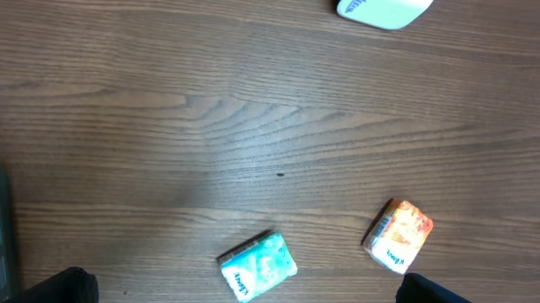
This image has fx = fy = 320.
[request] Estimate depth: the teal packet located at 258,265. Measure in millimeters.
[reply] Close to 341 mm.
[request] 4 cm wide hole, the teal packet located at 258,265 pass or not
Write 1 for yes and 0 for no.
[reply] 0
